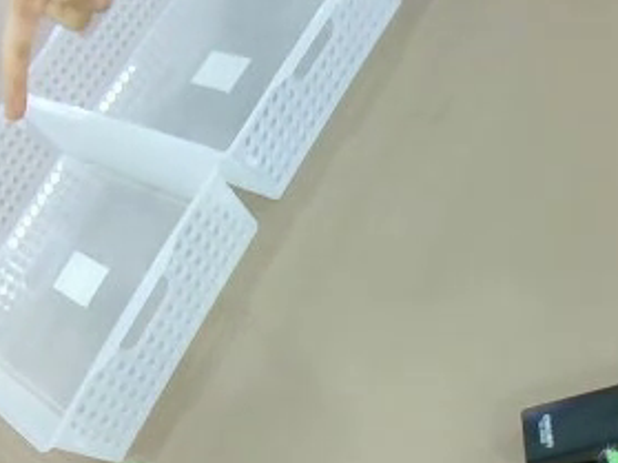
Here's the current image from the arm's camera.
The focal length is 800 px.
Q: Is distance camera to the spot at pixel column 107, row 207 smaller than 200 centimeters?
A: yes
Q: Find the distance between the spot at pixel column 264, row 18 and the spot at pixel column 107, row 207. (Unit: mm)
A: 208 millimeters
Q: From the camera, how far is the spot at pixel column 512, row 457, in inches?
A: 15.9 inches
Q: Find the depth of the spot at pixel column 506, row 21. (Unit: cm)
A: 55.1 centimeters
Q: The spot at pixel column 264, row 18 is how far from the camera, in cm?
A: 67.6 centimeters
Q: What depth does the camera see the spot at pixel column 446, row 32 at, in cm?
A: 57.2 centimeters
